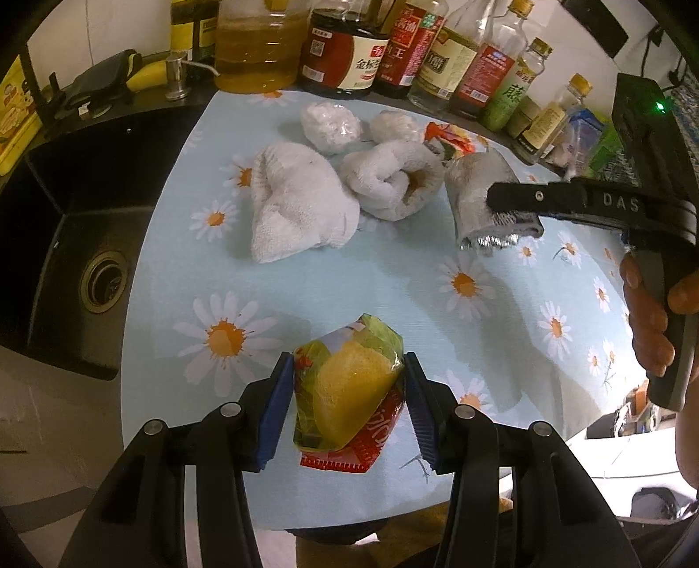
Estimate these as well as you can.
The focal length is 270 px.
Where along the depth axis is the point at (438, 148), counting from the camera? 253 mm
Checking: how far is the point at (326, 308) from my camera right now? 177 mm
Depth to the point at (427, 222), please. 231 mm
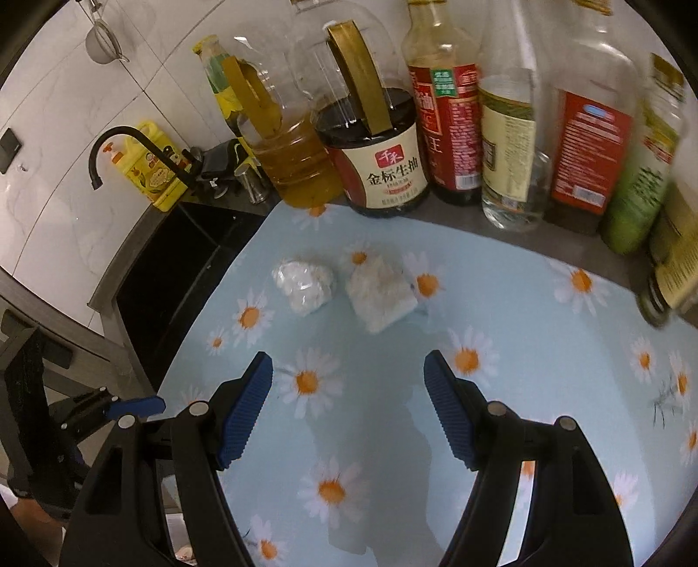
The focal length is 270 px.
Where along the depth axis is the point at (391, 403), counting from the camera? 189 mm
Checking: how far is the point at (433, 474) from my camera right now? 151 mm
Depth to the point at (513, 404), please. 155 mm
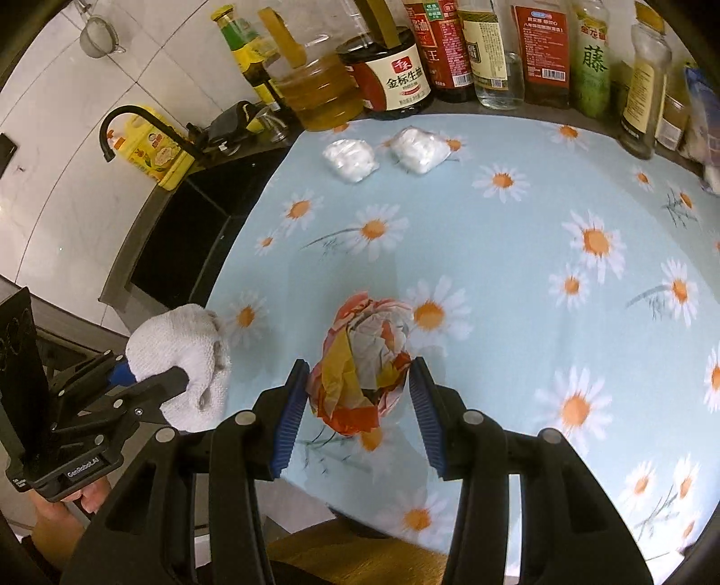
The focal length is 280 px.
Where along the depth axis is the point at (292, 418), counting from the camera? 90 mm
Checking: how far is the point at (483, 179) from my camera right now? 224 mm
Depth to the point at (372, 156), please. 254 mm
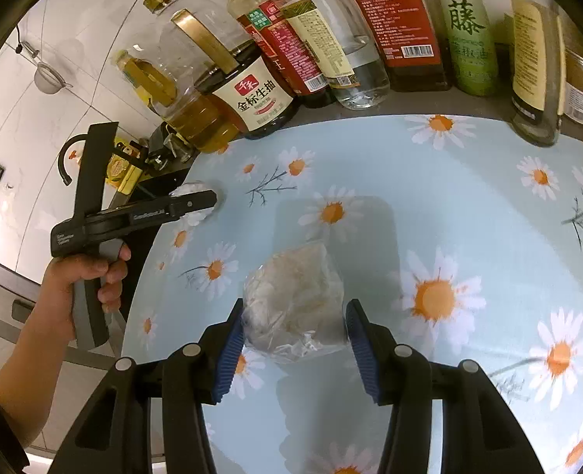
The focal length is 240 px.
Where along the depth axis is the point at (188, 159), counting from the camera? 423 mm
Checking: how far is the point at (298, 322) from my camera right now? 92 mm
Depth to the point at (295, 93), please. 259 mm
